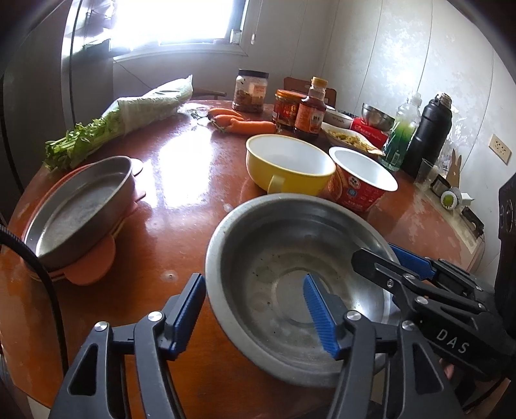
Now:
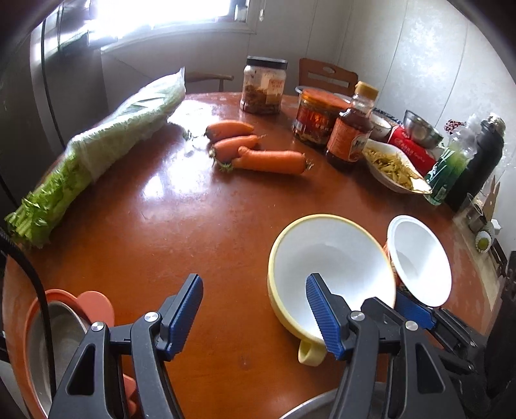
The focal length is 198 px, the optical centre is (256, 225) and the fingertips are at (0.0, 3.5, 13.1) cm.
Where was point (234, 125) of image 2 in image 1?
[228, 111]
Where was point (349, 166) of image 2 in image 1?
[312, 137]
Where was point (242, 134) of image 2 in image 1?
[234, 115]
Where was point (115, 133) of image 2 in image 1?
[147, 104]
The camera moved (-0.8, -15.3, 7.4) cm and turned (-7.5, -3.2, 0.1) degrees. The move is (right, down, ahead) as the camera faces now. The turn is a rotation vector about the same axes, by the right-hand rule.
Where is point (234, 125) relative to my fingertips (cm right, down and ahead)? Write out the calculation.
In image 1: (228, 111)
Lens distortion: too large to triangulate
Depth by eye ≈ 29.8 cm
Right of the camera ≈ -3.5 cm
Down from the camera ≈ -16.5 cm
From the fingertips = (right, down, depth) - fingertips = (-3.5, -16.5, 29.8) - (0.0, 3.5, 13.1) = (-3.5, -20.0, 16.7) cm
Would the fingertips close on that exact spot? no
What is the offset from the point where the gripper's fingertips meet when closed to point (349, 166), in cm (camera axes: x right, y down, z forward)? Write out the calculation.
In image 1: (312, 137)
Lens distortion: too large to triangulate
Depth by eye ≈ 29.5 cm
Right of the camera ≈ 15.6 cm
Down from the camera ≈ -9.8 cm
From the fingertips = (right, down, depth) - fingertips = (15.6, -9.8, 29.5) - (0.0, 3.5, 13.1) = (15.6, -13.3, 16.4) cm
Would the fingertips close on that exact spot? no
